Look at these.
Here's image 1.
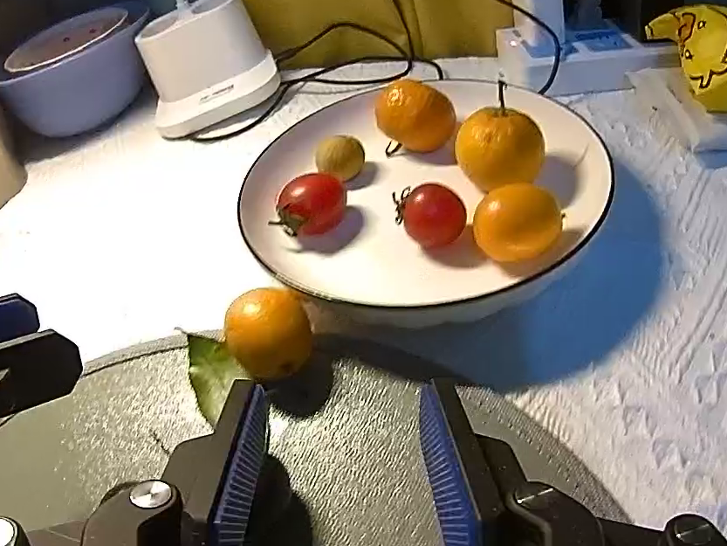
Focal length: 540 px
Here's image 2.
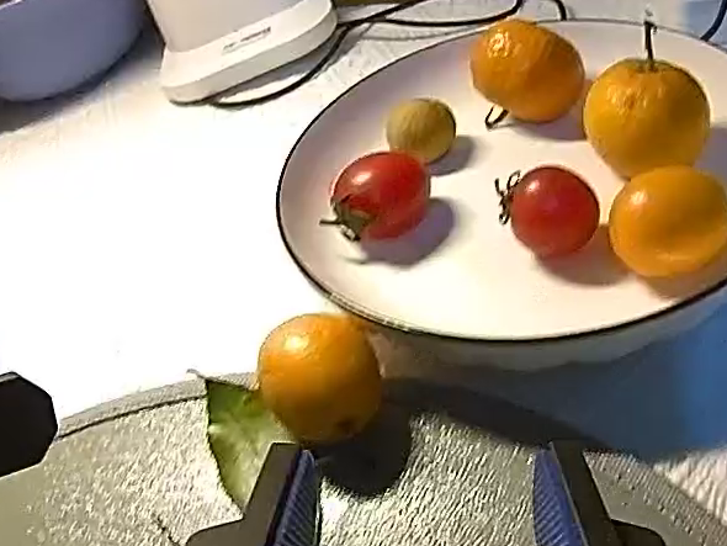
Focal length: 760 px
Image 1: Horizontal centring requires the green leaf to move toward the right.
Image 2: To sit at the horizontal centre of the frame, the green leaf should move right.
